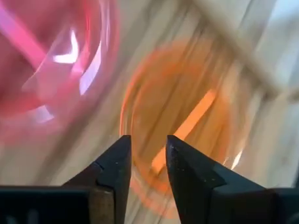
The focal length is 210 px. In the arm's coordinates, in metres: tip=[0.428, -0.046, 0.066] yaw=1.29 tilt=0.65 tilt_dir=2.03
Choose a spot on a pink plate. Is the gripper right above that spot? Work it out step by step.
Pink plate: pixel (19, 47)
Going straight down, the gripper lands at: (100, 136)
Error right in the picture ≈ -0.062 m
Error up in the picture ≈ 0.063 m
Picture right, in the arm's axes = (cos(yaw), sin(yaw)) = (cos(1.29), sin(1.29)) = (0.277, 0.961)
Picture up, in the arm's axes = (-sin(yaw), cos(yaw)) = (-0.961, 0.277)
Move = error right × picture right + error up × picture up = -0.062 × (0.277, 0.961) + 0.063 × (-0.961, 0.277) = (-0.078, -0.042) m
Goal = tip + move = (0.428, -0.046) + (-0.078, -0.042) = (0.350, -0.088) m
Distance to move = √((-0.078)² + (-0.042)²) = 0.089 m
Lined up (within 0.02 m)? 0.089 ≥ 0.02, so no
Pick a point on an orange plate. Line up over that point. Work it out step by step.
Orange plate: pixel (183, 119)
Going straight down, the gripper lands at: (100, 136)
Error right in the picture ≈ 0.089 m
Error up in the picture ≈ 0.014 m
Picture right, in the arm's axes = (cos(yaw), sin(yaw)) = (cos(1.29), sin(1.29)) = (0.277, 0.961)
Picture up, in the arm's axes = (-sin(yaw), cos(yaw)) = (-0.961, 0.277)
Move = error right × picture right + error up × picture up = 0.089 × (0.277, 0.961) + 0.014 × (-0.961, 0.277) = (0.011, 0.089) m
Goal = tip + move = (0.428, -0.046) + (0.011, 0.089) = (0.439, 0.043) m
Distance to move = √(0.011² + 0.089²) = 0.090 m
Lined up to begin with (within 0.02 m)? 0.090 ≥ 0.02, so no
